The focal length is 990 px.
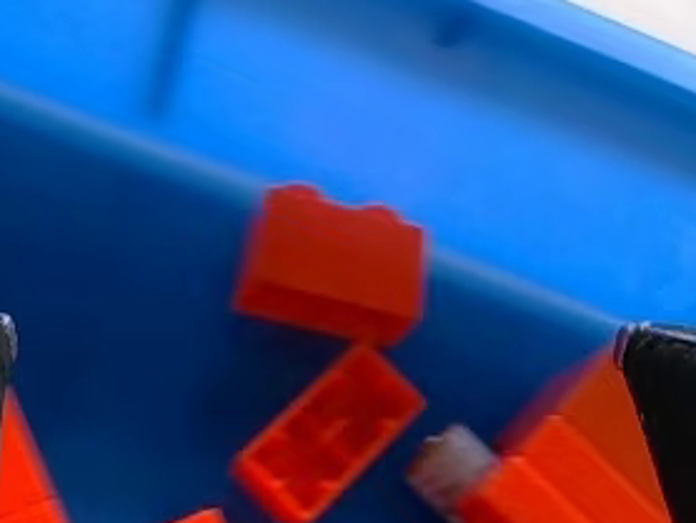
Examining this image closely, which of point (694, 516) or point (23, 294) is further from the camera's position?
point (23, 294)

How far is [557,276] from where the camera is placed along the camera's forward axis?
0.207m

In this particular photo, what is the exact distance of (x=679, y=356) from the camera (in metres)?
0.094

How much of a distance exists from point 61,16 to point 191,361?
0.217 feet

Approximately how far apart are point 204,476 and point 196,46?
0.076 meters

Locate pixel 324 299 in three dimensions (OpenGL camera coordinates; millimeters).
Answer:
(-5, -7, -181)

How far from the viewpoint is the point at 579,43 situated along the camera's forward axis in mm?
156

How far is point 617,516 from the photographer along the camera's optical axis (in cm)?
16.6

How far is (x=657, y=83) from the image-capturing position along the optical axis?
0.159 meters

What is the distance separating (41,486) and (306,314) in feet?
0.196

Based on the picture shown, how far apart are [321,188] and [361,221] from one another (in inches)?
0.51

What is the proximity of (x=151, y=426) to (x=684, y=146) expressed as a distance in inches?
4.05

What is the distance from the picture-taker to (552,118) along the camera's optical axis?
17.2 centimetres

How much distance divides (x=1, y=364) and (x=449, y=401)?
0.115 meters

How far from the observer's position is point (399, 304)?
7.34 inches

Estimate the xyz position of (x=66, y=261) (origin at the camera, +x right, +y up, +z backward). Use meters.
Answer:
(-0.053, 0.000, -0.183)

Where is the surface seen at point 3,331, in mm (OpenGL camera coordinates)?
(-34, -7, -96)

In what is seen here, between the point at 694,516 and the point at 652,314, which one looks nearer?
the point at 694,516

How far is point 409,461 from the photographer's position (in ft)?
0.615

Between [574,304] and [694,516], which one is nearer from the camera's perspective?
[694,516]

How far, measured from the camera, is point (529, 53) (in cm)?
16.1
